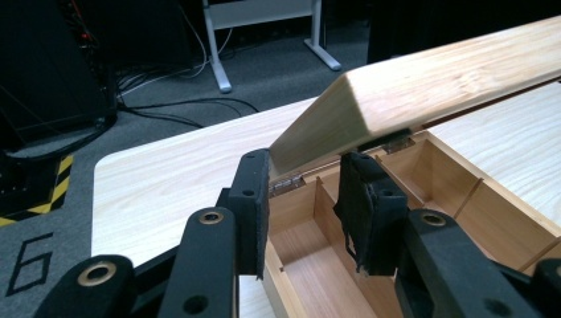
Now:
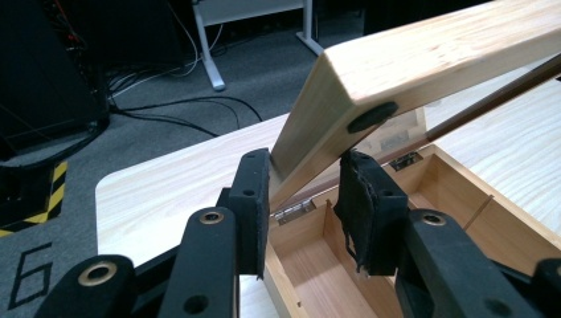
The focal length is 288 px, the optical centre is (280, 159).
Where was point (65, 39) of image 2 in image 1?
[79, 37]
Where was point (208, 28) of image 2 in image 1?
[217, 32]
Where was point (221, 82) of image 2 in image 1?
[228, 85]
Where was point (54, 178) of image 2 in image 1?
[60, 170]
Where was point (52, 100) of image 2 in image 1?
[62, 94]
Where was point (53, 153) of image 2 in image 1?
[60, 146]
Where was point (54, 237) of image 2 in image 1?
[56, 228]
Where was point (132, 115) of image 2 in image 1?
[140, 114]
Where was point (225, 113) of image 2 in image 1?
[230, 114]
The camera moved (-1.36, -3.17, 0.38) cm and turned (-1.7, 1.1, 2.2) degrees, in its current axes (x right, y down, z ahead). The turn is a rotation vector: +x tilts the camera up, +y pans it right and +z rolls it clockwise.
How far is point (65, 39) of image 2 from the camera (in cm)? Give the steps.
Match in image 1: (79, 37)
Lens distortion: small
Without the rotation = (79, 37) rotated by (1.7, -1.1, -2.2) degrees = (63, 33)
Disparity in y = 33 - 39 = -6 px, too small to triangulate
Estimated depth ≈ 153.9 cm
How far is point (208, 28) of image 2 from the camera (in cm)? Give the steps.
Match in image 1: (217, 32)
Lens distortion: small
Without the rotation = (217, 32) rotated by (1.7, -1.1, -2.2) degrees = (205, 24)
Disparity in y = 24 - 28 = -4 px, too small to triangulate
Estimated depth ≈ 205.5 cm
